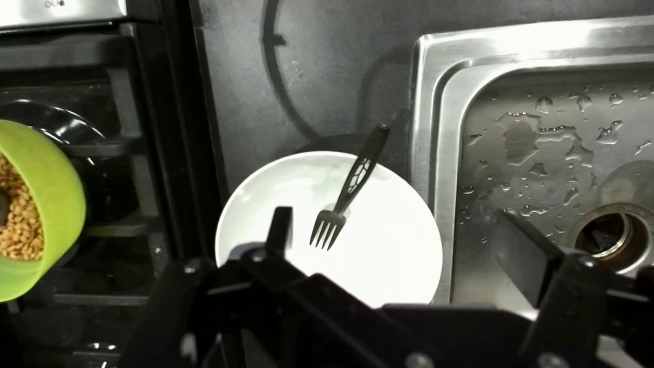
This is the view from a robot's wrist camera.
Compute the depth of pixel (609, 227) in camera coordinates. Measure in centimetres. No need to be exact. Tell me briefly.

Roughly 51 cm.

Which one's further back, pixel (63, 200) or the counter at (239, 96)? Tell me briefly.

The counter at (239, 96) lies farther out.

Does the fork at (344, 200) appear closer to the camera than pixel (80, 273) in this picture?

yes

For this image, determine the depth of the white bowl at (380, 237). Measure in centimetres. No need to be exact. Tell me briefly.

About 33 cm.

